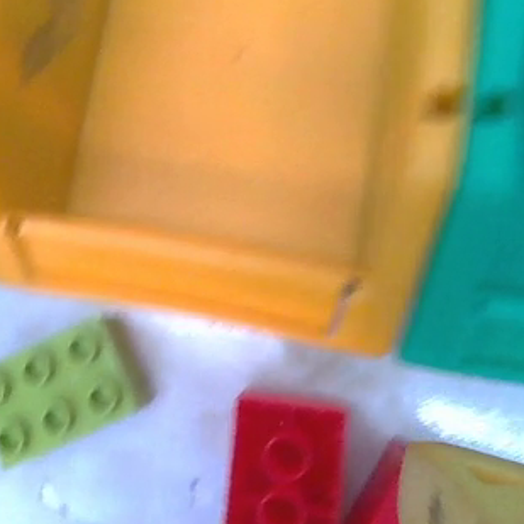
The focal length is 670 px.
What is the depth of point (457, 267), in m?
0.151
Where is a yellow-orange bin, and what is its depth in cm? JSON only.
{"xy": [194, 105], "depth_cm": 23.0}
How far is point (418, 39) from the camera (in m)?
0.147
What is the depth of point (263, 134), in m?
0.225
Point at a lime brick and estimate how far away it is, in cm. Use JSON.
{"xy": [73, 385], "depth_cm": 20.6}
